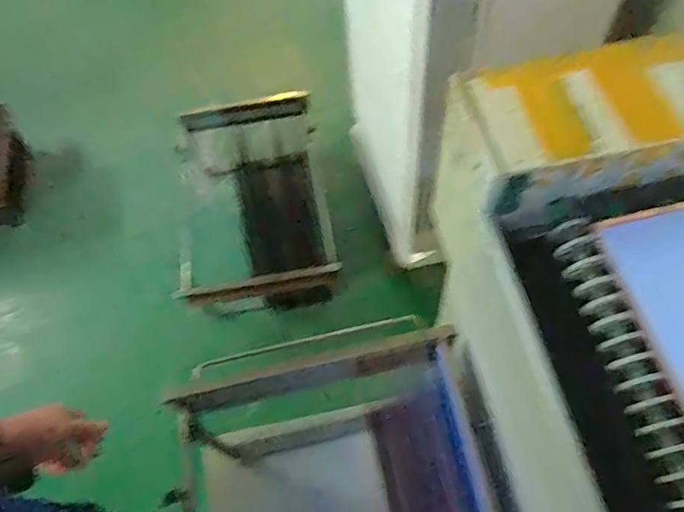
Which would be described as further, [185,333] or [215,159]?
[215,159]

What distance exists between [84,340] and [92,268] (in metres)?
0.265

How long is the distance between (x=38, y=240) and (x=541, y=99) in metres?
1.819

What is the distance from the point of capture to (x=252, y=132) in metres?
1.875

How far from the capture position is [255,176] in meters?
1.948

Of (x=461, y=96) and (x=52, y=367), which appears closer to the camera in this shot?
(x=461, y=96)

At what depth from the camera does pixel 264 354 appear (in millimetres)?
776

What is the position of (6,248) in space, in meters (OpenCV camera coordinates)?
(-1.133, -0.027, 1.847)

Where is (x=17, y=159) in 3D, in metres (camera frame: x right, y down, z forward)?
(-1.076, -0.322, 1.814)

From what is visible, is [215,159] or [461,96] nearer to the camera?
[461,96]

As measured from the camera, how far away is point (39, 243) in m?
1.863

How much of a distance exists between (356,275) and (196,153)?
2.345 ft

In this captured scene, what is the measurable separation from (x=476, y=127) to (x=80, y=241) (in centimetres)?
167.7

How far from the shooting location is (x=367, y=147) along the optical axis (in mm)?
1855

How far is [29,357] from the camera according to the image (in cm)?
162.9

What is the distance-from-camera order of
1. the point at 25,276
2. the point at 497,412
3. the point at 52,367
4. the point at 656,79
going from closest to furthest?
the point at 656,79
the point at 497,412
the point at 52,367
the point at 25,276

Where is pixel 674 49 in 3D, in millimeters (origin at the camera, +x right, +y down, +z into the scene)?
(362, -225, 563)

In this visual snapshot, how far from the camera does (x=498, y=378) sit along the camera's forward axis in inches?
28.75

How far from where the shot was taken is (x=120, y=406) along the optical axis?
1.588 meters

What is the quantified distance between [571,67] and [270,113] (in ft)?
4.555

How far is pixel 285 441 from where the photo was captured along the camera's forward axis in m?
0.962

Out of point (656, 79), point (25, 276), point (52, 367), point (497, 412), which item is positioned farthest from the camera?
point (25, 276)

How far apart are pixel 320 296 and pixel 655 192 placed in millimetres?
1294
